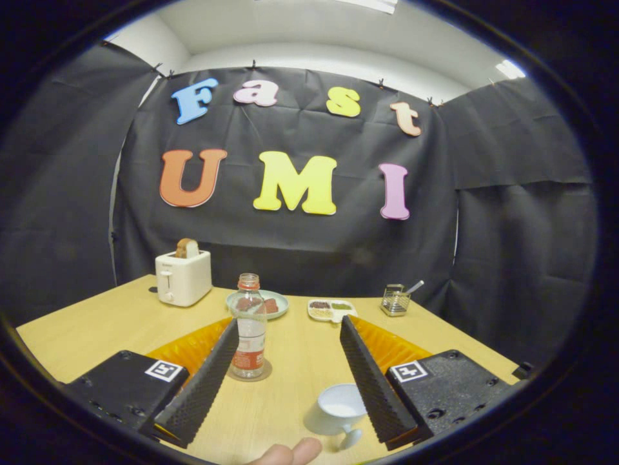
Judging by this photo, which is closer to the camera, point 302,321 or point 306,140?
point 302,321

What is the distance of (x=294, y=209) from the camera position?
2.767 feet

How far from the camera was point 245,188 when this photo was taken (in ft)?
2.664

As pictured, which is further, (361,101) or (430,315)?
(361,101)

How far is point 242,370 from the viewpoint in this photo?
27.1cm

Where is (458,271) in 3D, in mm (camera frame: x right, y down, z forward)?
(817, 233, 886)

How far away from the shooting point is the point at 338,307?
675 millimetres

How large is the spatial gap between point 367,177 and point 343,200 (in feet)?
0.574

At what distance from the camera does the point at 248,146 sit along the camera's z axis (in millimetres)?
815

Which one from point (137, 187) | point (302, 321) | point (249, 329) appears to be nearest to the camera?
point (249, 329)

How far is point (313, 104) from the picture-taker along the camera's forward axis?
0.858m

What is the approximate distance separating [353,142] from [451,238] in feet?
2.492

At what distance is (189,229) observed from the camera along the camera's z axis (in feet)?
2.523

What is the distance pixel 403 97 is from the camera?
934 mm

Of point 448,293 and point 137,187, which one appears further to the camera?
point 448,293

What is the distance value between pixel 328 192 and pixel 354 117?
0.505 meters

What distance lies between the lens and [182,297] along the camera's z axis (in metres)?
0.506

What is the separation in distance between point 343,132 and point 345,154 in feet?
0.446

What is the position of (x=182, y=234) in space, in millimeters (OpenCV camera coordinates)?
(-533, 6, 762)

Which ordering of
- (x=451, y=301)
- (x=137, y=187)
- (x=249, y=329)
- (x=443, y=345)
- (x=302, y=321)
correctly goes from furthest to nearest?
1. (x=451, y=301)
2. (x=137, y=187)
3. (x=302, y=321)
4. (x=443, y=345)
5. (x=249, y=329)

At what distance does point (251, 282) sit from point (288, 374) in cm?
23.5

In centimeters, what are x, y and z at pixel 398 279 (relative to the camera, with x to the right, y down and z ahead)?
(43.1, 25.5, 90.5)

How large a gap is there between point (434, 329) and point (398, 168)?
81.0 cm
